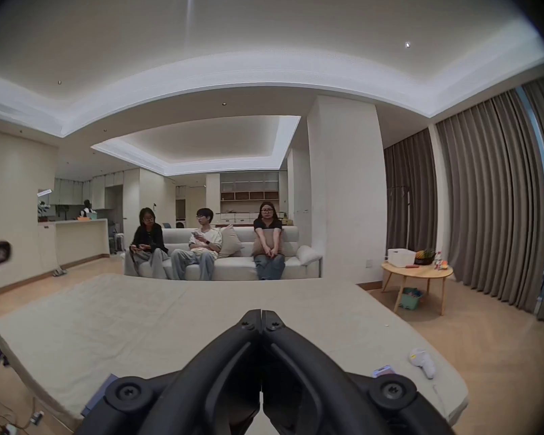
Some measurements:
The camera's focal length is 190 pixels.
Estimate depth: the spot at pixel 233,247.
2.53 m
Please verify whether the lens is less than 3 m from the spot at pixel 271,177. Yes or no?
no
Camera distance of the spot at pixel 277,196?
5.78 m
how far apart the spot at pixel 386,176 and the spot at pixel 271,177
3.28 m
Range to the spot at pixel 402,109?
2.01 m
How far off is the spot at pixel 375,327 from whoever took this picture?
0.61 m
Range to the spot at pixel 386,176?
3.76 m
What's the z-distance of the spot at pixel 315,82 from the camera?
1.87 m
